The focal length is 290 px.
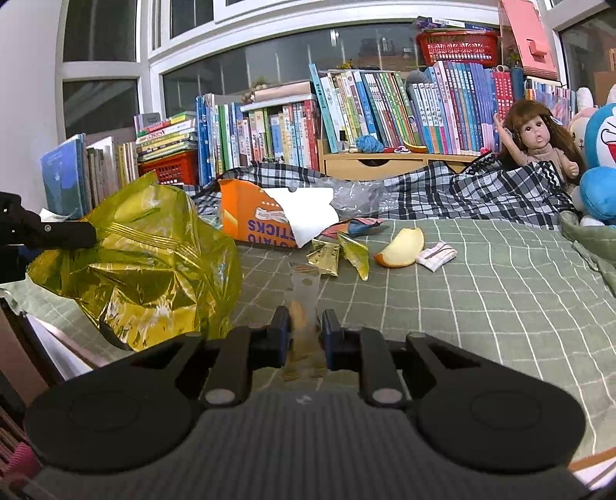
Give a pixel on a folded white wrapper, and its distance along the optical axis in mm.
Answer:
(437, 254), 286 mm

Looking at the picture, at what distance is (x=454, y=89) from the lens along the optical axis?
532 mm

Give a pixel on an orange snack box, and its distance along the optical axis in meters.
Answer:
(250, 219), 0.342 meters

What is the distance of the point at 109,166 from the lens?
677mm

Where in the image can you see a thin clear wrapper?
(305,292)

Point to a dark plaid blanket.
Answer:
(461, 195)

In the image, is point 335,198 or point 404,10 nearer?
point 335,198

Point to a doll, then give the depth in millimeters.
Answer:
[539, 142], 387 millimeters

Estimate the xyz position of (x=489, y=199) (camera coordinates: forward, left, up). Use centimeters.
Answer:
(47.4, -36.1, 9.3)

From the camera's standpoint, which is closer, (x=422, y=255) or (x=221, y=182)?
(x=422, y=255)

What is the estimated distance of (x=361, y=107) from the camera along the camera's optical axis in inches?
25.75

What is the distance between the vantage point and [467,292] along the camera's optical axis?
234 mm

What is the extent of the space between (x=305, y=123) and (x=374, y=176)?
225 millimetres

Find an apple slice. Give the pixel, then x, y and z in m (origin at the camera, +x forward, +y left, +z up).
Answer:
[400,244], at (0.306, -0.106, 0.002)

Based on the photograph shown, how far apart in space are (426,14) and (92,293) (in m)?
0.96

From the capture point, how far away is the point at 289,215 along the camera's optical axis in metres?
0.37

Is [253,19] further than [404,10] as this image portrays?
Yes

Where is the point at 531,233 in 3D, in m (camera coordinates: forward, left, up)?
(0.314, -0.321, 0.018)

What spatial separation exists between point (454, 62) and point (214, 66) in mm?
883

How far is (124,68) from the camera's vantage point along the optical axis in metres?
0.80

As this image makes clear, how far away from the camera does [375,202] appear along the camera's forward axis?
1.443 ft

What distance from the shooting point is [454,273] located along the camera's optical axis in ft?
0.87

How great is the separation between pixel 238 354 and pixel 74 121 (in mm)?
1091
